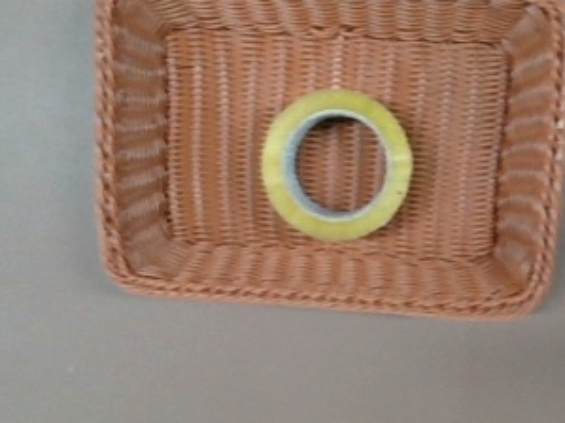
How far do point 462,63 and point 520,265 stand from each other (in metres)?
0.168

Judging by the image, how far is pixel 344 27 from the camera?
59.4 cm

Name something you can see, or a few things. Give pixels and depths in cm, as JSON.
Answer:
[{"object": "tape", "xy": [337, 167], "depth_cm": 61.1}]

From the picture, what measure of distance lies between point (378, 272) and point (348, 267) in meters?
0.026

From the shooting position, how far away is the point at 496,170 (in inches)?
23.28

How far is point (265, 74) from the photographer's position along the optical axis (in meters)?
0.613

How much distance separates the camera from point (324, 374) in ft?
2.043

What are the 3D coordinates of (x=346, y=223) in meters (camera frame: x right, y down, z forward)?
(0.052, 0.010, 0.580)

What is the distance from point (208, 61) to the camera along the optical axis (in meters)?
0.619

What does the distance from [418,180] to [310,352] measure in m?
0.172

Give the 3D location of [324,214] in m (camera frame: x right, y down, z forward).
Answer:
(0.034, 0.003, 0.589)

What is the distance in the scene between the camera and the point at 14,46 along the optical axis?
2.101 feet

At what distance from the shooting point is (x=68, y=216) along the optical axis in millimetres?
645

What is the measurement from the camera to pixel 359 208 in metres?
0.608

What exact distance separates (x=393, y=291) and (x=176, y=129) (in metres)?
0.223

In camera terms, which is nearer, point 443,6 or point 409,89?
point 443,6

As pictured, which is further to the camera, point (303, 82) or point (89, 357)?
point (89, 357)
